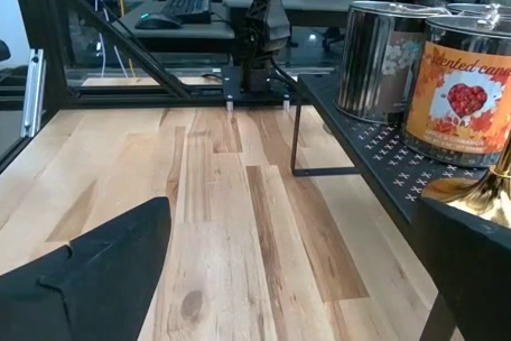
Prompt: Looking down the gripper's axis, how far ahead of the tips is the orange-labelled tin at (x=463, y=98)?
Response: ~134mm

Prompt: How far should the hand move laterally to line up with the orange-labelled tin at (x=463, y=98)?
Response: Right: 118mm

